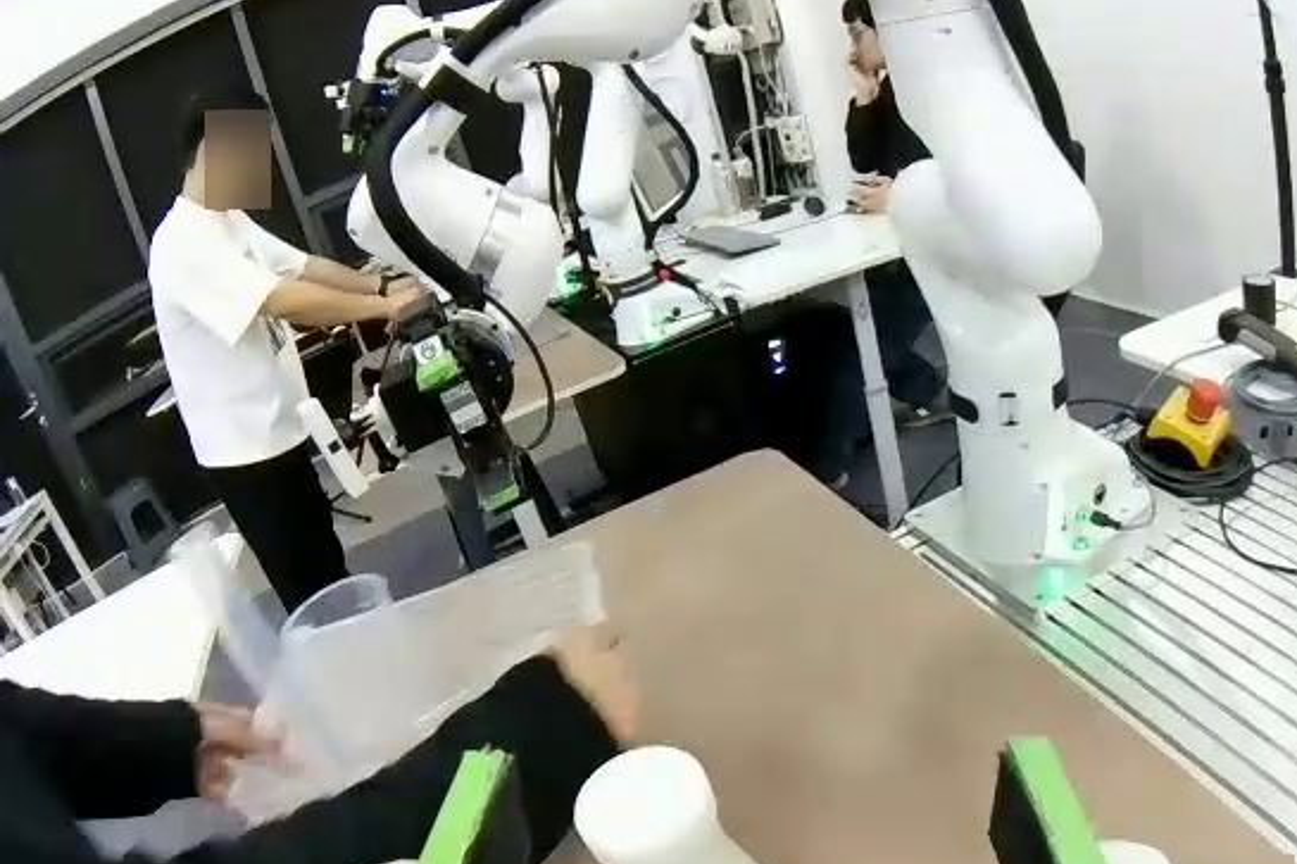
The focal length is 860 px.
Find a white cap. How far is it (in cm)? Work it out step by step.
Pixel: (648, 808)
Edges: (585, 844), (704, 773)
Apparent size = √((704 - 585)² + (844 - 773)²) = 139 px
True size ≈ 5.1 cm
Depth = focal length · true size / apparent size = 860 · 5.1 / 139 = 31.6 cm
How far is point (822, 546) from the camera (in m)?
0.730
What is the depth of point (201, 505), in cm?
378.8
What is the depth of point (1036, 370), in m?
0.758
